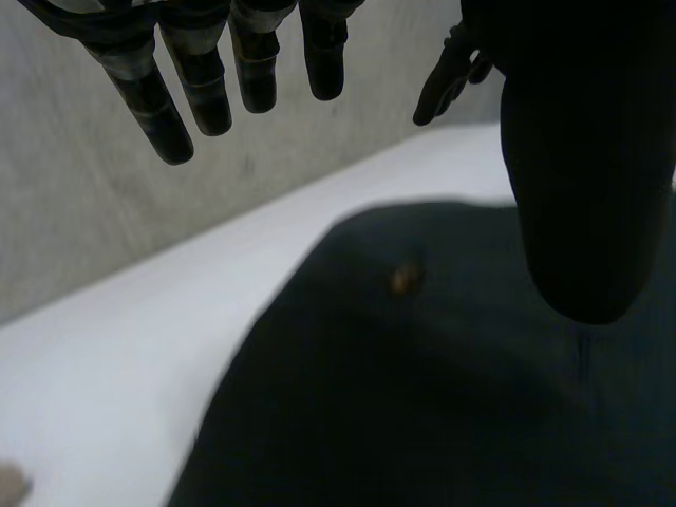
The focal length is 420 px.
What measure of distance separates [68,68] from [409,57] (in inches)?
23.89

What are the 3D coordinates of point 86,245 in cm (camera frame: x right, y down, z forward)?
(-35.4, -1.6, 57.6)

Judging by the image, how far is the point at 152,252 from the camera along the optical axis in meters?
0.629

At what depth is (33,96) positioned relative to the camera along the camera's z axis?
51.2 cm

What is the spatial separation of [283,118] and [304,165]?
0.290ft

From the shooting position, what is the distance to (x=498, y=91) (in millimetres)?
1021

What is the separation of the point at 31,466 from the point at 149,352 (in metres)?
0.113

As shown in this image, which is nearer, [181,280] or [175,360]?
[175,360]

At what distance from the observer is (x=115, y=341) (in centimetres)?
39.9

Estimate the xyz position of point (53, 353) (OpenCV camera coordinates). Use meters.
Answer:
(-0.289, 0.097, 0.415)

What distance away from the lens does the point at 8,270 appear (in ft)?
1.739

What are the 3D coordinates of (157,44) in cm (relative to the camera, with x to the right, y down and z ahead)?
(-25.5, -29.9, 57.9)

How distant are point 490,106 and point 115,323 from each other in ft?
3.124

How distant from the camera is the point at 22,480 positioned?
245 millimetres

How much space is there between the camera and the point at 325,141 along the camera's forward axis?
0.768 meters

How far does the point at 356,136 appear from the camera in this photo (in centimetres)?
80.7

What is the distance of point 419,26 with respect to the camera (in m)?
0.843

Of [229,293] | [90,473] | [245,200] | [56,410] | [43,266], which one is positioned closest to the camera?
[90,473]

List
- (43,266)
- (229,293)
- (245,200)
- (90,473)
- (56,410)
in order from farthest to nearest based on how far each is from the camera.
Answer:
(245,200), (43,266), (229,293), (56,410), (90,473)

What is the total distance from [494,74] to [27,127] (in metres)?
0.952

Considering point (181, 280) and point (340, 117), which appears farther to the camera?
point (340, 117)

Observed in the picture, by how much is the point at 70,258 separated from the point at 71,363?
9.52 inches

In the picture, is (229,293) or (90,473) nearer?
(90,473)
